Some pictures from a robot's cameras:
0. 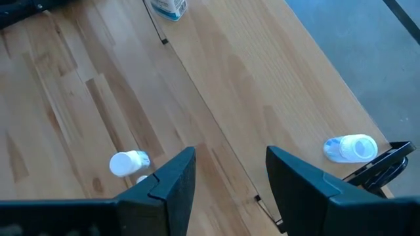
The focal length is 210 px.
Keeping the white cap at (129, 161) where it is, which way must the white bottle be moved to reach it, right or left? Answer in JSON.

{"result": "left"}

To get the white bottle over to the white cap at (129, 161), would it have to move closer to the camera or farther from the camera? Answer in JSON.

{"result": "farther"}

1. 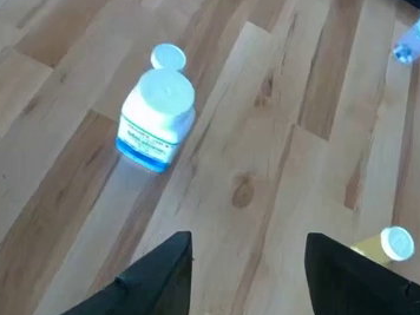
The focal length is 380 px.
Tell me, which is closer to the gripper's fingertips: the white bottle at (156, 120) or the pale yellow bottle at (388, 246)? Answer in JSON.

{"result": "white bottle"}

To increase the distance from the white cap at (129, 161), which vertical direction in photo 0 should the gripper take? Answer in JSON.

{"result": "up"}

